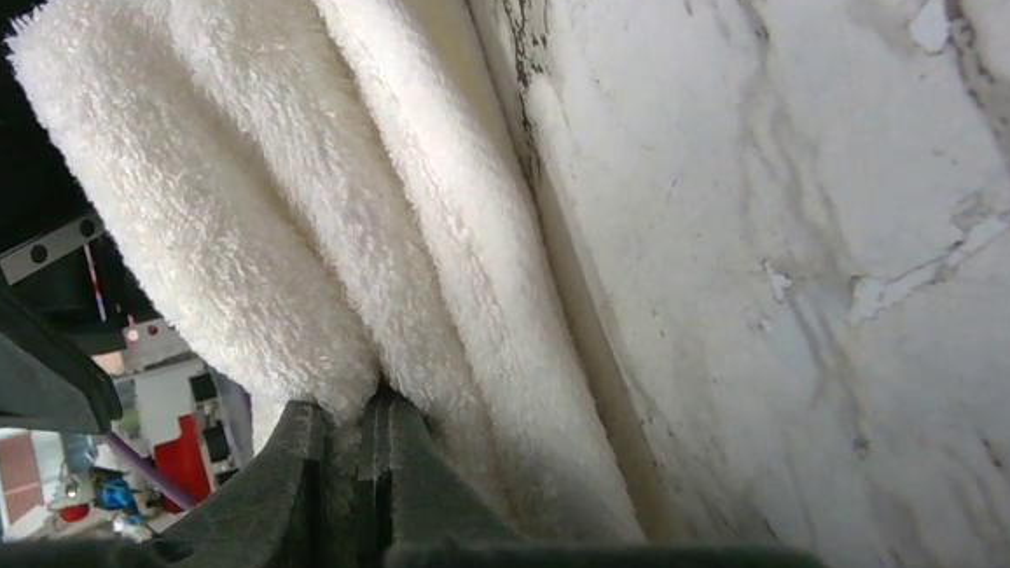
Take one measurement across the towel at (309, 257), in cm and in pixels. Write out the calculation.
Physical size ≈ 6.3 cm
Edges: (161, 310), (521, 182)
Apparent size = √((521 - 161)² + (310 - 182)²) = 382 px
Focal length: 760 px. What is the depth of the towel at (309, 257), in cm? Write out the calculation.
Depth = focal length · physical size / apparent size = 760 · 6.3 / 382 = 12.5 cm
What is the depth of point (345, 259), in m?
0.124
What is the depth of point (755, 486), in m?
0.088
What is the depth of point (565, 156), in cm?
10.6
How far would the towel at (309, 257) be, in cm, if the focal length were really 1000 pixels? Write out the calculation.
Depth = focal length · physical size / apparent size = 1000 · 6.3 / 382 = 16.5 cm
